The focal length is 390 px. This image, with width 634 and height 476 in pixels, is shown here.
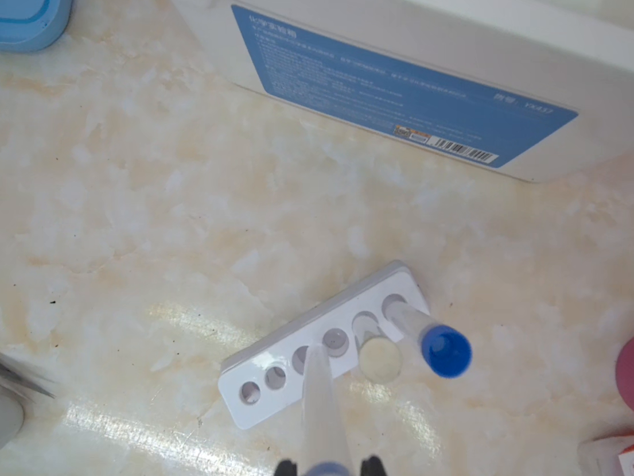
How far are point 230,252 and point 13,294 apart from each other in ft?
0.560

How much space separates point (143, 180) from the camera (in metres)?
0.311

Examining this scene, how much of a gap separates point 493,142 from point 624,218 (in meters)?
0.142

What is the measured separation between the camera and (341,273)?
297 millimetres

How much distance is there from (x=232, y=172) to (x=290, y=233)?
0.065 meters

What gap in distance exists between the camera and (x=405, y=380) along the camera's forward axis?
286 millimetres

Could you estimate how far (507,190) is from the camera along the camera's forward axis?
30.1 cm

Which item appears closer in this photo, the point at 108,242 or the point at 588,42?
the point at 588,42

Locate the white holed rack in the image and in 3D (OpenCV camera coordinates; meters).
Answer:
(283,396), at (-0.021, 0.094, 0.239)

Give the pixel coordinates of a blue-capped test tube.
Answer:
(320, 405)

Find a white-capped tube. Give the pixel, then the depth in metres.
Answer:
(378, 360), 0.130 metres

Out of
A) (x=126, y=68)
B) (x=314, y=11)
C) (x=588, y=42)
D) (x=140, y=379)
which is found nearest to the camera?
(x=588, y=42)

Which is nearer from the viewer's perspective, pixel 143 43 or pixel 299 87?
pixel 299 87

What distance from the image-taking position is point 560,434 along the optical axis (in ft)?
0.909

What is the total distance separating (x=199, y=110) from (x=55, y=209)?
13.5 centimetres

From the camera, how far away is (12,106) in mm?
321

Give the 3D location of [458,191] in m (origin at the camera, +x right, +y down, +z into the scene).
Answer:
(0.111, -0.033, 0.303)

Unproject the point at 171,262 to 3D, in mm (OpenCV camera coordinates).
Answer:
(-113, 19, 302)

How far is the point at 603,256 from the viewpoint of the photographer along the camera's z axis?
0.960 ft

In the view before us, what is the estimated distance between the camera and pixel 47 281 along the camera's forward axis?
0.302 metres
